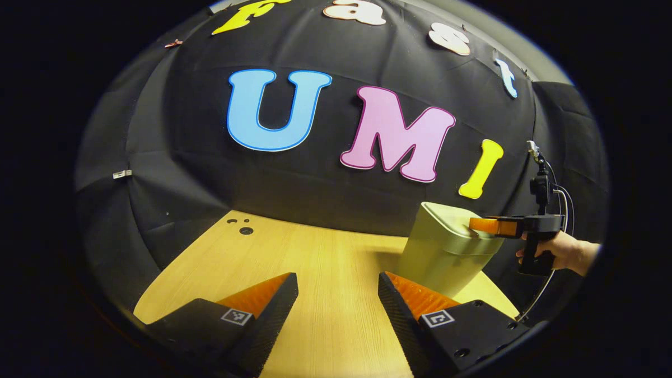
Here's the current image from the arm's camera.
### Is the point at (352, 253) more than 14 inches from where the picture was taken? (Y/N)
Y.

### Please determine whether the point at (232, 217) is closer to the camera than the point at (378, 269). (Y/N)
N.

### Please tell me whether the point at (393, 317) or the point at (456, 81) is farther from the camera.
The point at (456, 81).

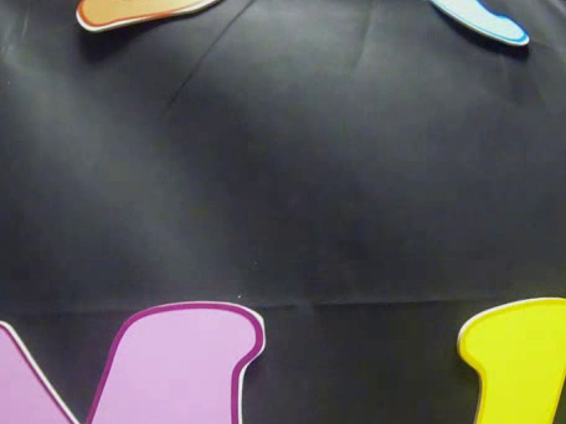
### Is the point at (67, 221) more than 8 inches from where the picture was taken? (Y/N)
Y.

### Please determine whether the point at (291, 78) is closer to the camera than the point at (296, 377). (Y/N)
N.

